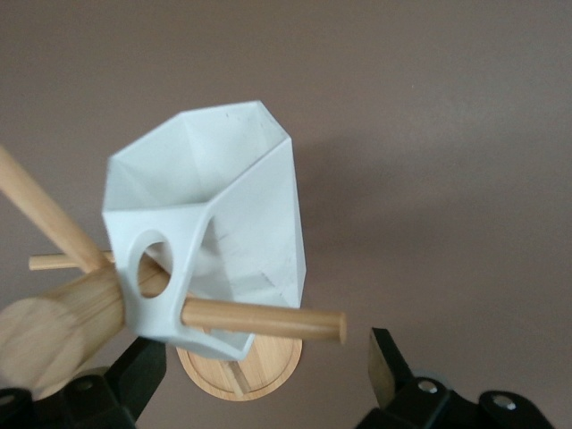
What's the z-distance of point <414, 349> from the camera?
Its depth is about 401 mm.
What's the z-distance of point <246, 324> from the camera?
Its depth is about 114 mm.
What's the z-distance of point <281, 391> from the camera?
Its depth is about 395 mm.
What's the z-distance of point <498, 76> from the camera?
Its depth is about 389 mm.
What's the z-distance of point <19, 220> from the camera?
Its depth is about 368 mm.
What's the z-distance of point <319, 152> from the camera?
Its depth is about 382 mm.
